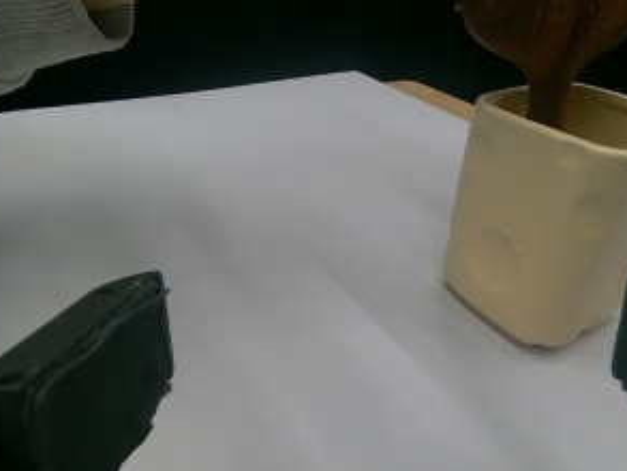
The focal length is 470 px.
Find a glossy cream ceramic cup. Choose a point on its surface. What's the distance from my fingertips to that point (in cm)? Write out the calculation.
Where the fingertips would meet: pixel (389, 283), depth ≈ 11.2 cm
Glossy cream ceramic cup: pixel (568, 193), depth ≈ 18.4 cm
Ahead = object depth − fingertip depth = 18.4 − 11.2 = 7.2 cm
Right of the fingertips ≈ 7.7 cm
Down from the fingertips ≈ -3.1 cm
Straight-line distance = √(ahead² + right² + down²) = √(7.2² + 7.7² + (-3.1)²) = 11.0 cm
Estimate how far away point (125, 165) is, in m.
0.382
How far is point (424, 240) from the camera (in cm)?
31.5
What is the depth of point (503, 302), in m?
0.230
